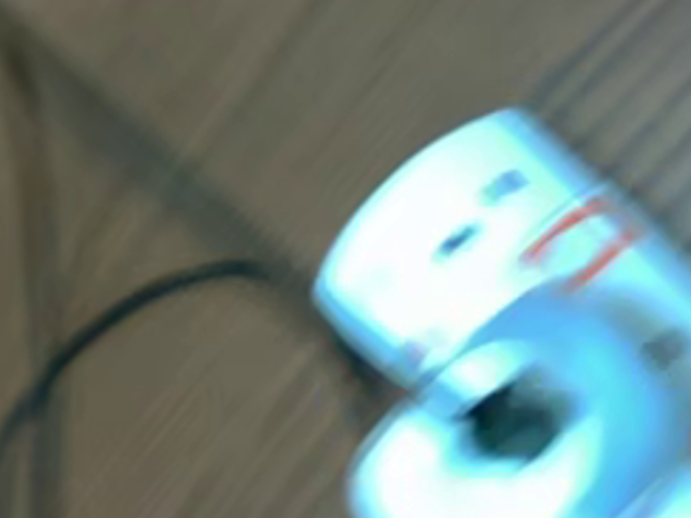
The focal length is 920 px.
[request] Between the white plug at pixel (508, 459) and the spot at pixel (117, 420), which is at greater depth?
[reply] the spot at pixel (117, 420)
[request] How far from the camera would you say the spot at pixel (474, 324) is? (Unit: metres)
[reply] around 0.217m
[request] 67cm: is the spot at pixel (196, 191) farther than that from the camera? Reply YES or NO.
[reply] NO
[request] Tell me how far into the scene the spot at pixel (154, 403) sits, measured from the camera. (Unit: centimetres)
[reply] around 32.0cm
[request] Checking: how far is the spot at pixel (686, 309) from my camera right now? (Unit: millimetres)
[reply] around 197mm
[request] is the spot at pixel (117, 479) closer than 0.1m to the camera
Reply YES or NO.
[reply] NO
